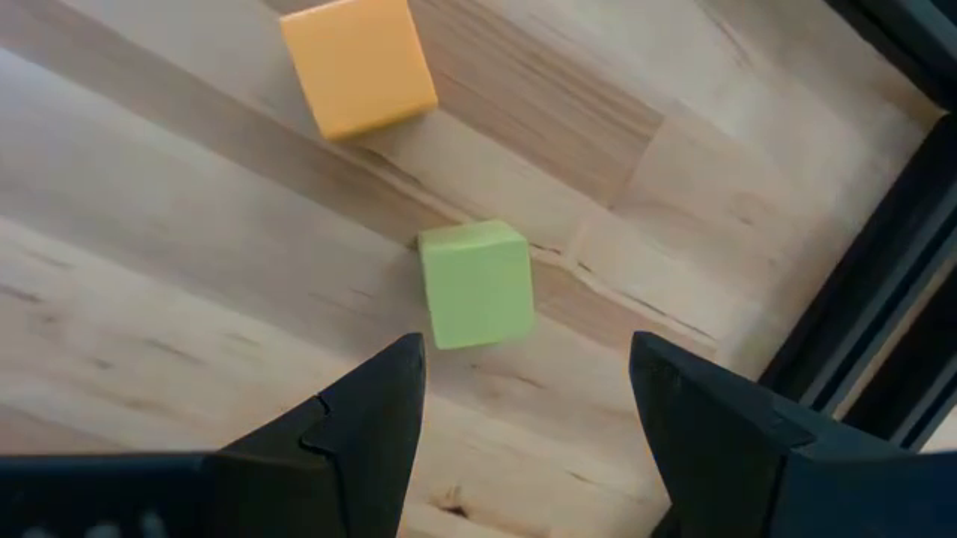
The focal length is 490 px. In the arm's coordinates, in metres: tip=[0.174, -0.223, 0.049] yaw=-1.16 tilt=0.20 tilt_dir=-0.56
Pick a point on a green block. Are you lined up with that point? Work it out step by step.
Green block: pixel (476, 266)
Spot straight below the gripper: (506, 307)
Gap right in the picture ≈ -0.009 m
Gap up in the picture ≈ 0.013 m
Picture right, in the arm's axes = (cos(yaw), sin(yaw)) = (cos(-1.16), sin(-1.16)) = (0.399, -0.917)
Picture up, in the arm's axes = (-sin(yaw), cos(yaw)) = (0.917, 0.399)
Move = gap right · picture right + gap up · picture up = -0.009 · (0.399, -0.917) + 0.013 · (0.917, 0.399) = (0.008, 0.013) m
Target = tip + move = (0.174, -0.223) + (0.008, 0.013) = (0.182, -0.210) m
Distance to move = √(0.008² + 0.013²) = 0.015 m
Lined up (within 0.02 m)? 0.015 < 0.02, so yes
